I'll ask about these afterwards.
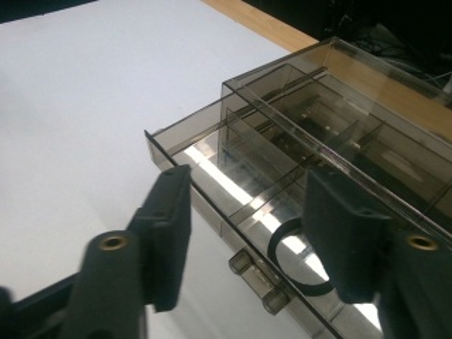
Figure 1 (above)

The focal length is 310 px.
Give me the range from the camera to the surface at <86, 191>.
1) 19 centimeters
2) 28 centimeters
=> 2) 28 centimeters
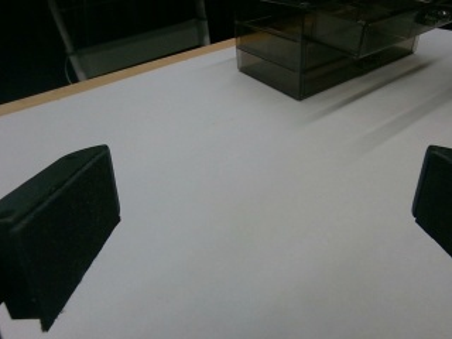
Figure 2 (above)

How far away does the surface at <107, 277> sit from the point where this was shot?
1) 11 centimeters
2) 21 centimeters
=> 2) 21 centimeters
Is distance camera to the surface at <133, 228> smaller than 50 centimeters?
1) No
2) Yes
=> 2) Yes
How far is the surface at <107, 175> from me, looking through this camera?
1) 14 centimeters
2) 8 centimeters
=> 2) 8 centimeters
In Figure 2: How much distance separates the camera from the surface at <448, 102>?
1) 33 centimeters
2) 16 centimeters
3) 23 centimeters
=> 1) 33 centimeters
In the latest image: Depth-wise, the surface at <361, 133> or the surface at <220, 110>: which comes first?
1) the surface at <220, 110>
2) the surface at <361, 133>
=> 2) the surface at <361, 133>
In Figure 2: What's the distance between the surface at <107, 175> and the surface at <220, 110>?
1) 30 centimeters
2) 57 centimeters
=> 1) 30 centimeters
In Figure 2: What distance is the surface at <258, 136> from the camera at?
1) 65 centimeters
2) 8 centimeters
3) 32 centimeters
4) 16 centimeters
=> 3) 32 centimeters
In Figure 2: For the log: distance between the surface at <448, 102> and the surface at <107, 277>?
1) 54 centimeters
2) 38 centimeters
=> 2) 38 centimeters
